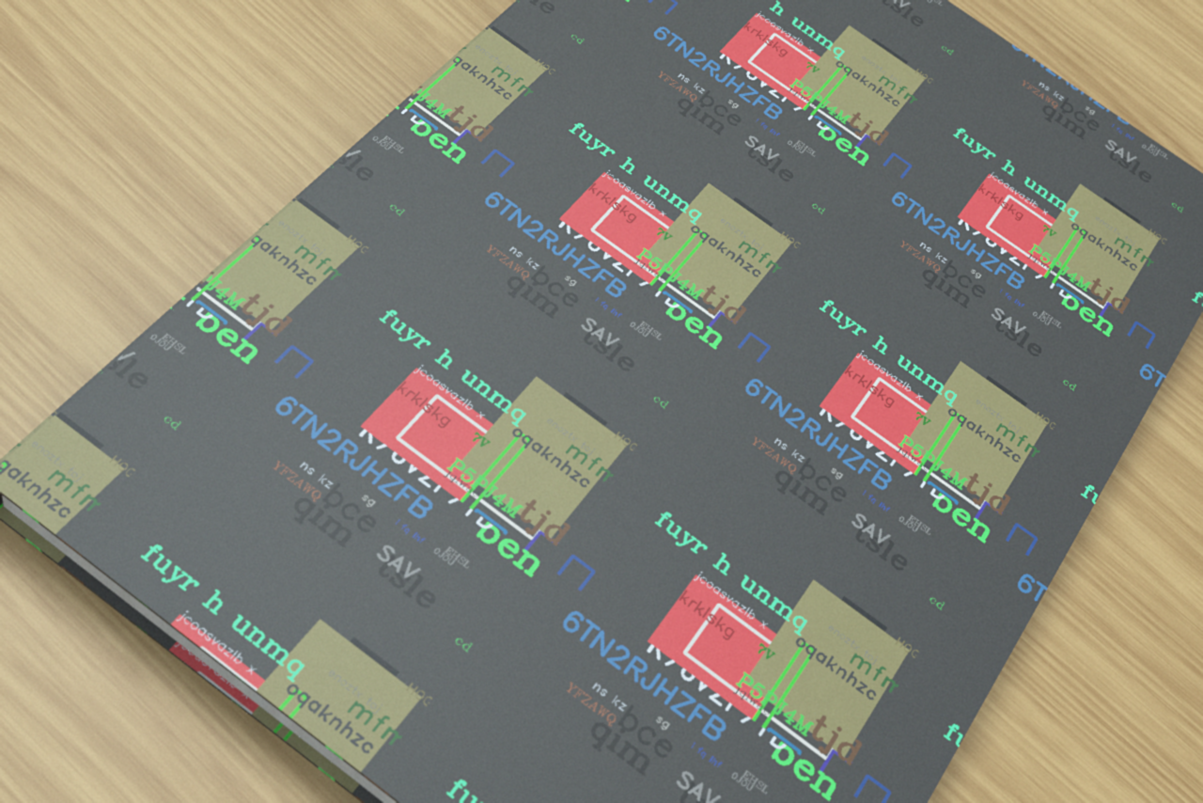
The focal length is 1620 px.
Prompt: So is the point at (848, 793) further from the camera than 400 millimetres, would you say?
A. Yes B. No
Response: B

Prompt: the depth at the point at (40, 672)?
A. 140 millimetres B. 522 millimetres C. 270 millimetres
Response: C

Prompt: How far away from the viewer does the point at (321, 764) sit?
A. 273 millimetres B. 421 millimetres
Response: A

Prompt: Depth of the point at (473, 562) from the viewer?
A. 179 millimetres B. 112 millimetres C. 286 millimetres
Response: C

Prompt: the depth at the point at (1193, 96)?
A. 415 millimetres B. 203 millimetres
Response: A

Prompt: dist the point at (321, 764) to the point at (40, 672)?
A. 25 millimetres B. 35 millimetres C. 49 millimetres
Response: C

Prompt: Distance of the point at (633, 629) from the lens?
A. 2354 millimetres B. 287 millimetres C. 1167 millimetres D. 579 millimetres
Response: B

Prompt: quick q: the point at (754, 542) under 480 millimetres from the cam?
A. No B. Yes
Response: B

